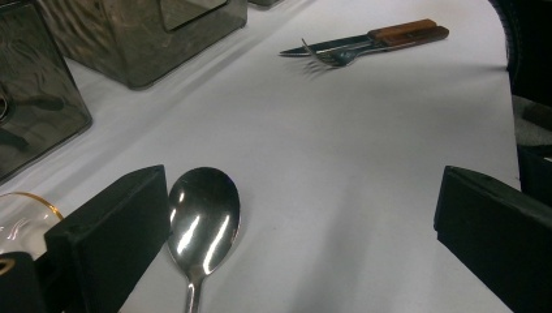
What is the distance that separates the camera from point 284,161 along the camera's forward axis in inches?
7.11

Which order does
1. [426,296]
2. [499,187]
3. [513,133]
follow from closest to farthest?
1. [499,187]
2. [426,296]
3. [513,133]

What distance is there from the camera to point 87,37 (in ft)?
0.633

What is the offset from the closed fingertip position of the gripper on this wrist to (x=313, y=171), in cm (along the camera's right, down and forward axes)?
(1.4, 0.2, 6.4)

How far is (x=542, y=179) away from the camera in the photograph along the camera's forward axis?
0.649ft

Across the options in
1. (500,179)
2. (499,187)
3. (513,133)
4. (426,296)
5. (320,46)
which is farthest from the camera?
(320,46)

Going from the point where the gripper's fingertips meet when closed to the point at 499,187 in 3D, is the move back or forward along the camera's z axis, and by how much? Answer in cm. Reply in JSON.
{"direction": "back", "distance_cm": 4.6}

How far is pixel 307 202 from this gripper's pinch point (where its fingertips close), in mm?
53

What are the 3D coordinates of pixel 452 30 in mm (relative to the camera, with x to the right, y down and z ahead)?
(217, -154, 344)

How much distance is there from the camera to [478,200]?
6.8 centimetres

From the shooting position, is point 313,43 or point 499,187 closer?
point 499,187

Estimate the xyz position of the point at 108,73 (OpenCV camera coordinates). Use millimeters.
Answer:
(-125, -62, 209)

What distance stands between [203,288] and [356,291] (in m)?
0.071

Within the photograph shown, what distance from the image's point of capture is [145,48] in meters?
0.195

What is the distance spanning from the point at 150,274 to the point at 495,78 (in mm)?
339

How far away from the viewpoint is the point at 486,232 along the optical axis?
6.5 centimetres

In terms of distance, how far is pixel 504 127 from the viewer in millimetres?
229

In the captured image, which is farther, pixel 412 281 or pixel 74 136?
pixel 74 136

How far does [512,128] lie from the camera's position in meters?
0.228

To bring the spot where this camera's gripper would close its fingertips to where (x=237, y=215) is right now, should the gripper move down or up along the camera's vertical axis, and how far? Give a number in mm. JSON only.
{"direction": "down", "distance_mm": 22}

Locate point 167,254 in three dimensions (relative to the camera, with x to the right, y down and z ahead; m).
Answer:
(-0.052, 0.047, 0.134)

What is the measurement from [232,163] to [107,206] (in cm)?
11.0

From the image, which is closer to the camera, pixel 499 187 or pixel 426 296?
pixel 499 187

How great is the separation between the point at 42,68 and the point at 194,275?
0.424ft

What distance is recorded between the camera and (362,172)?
0.181 m

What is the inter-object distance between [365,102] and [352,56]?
65 mm

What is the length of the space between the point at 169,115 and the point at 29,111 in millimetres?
75
